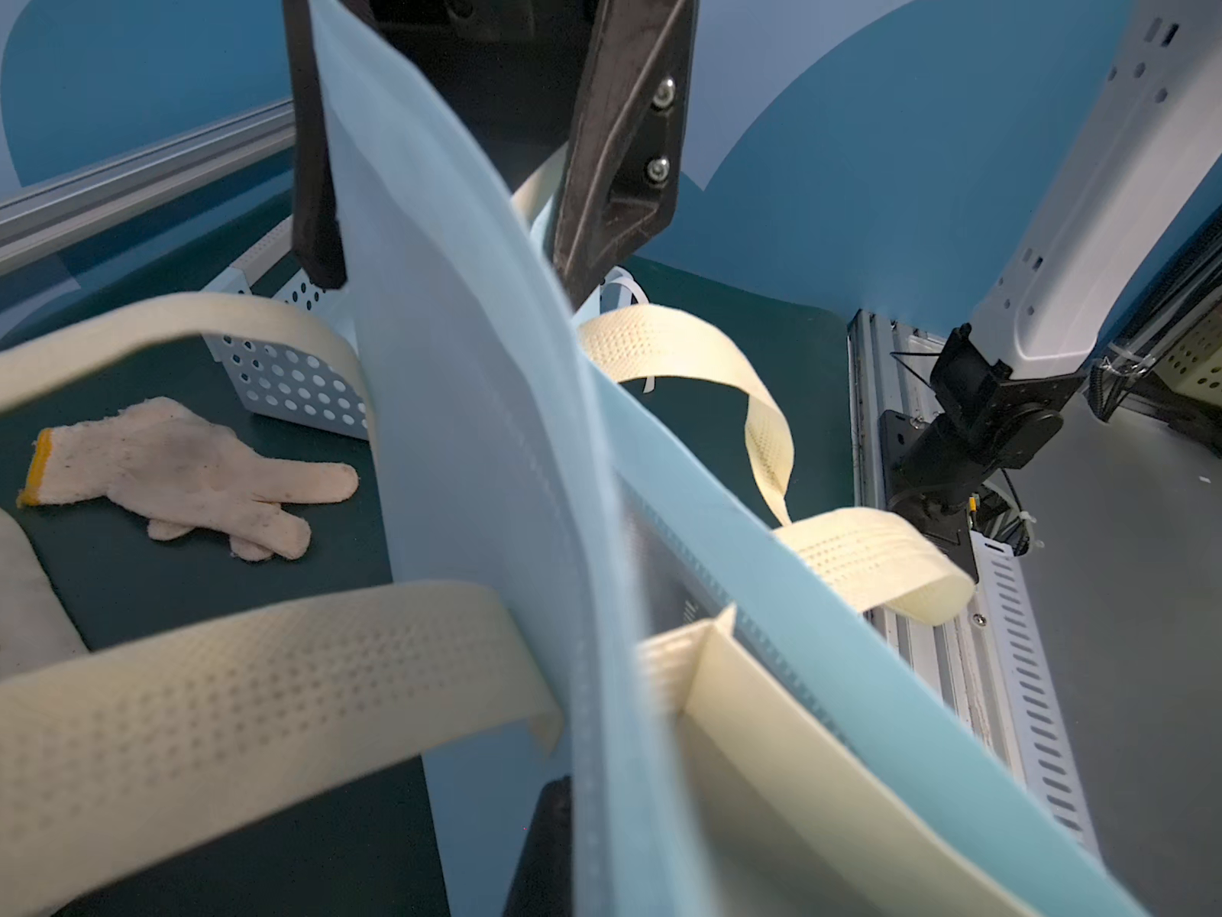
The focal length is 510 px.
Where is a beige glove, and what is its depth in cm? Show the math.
Pixel: (165, 463)
Endpoints: (38, 437), (298, 502)
Size in pixels = sqrt((298 - 38)**2 + (502 - 437)**2) = 268 px
True size ~ 17.3 cm
Distance from the camera = focal length * true size / size in pixels = 510 * 17.3 / 268 = 32.9 cm
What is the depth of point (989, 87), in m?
0.522
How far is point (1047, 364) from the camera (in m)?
0.362
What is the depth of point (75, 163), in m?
0.427
